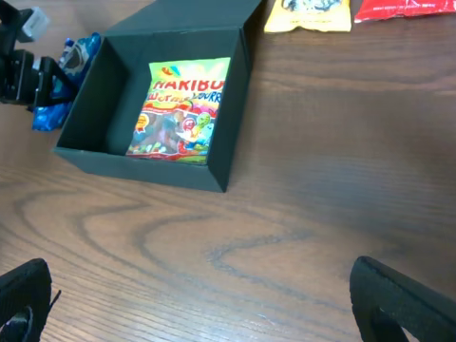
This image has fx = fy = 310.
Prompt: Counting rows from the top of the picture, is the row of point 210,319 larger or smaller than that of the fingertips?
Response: Larger

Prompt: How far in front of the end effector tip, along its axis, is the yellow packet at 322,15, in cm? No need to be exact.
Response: About 39 cm

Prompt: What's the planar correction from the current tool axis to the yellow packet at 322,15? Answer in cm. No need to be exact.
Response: Right by 17 cm and up by 9 cm

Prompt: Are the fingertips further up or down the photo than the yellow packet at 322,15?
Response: Down

